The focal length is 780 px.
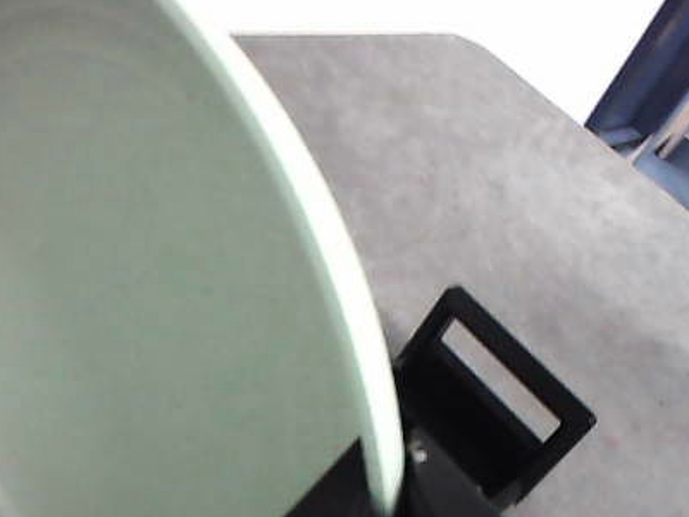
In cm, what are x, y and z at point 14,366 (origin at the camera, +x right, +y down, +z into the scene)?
(-8.6, 2.8, 20.9)

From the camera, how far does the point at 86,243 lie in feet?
0.596

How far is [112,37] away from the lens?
0.511 ft

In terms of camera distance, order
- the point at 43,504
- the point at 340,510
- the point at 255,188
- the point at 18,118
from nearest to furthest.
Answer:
1. the point at 340,510
2. the point at 255,188
3. the point at 18,118
4. the point at 43,504

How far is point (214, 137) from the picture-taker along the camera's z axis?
0.146 m

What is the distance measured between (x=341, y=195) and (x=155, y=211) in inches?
19.18

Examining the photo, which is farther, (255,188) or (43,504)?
(43,504)

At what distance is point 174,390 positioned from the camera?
173mm

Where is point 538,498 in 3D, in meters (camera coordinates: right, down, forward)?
(0.122, 0.151, 0.479)

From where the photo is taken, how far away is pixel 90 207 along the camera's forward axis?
0.178 m

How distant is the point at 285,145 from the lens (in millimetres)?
104

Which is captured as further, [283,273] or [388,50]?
[388,50]

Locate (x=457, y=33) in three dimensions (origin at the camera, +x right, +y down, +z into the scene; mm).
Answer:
(151, -299, 1052)

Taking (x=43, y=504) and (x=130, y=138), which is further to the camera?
(x=43, y=504)

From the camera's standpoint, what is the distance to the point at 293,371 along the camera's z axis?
0.482 ft

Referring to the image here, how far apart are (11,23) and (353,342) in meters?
0.115

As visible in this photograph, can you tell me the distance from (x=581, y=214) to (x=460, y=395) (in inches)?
15.44

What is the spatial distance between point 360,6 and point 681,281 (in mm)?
455

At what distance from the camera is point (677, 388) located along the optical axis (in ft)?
2.079

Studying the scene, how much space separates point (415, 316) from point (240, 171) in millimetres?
436

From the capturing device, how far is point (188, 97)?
148mm

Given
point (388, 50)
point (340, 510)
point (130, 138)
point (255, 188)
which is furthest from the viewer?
point (388, 50)

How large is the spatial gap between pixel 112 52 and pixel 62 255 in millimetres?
54
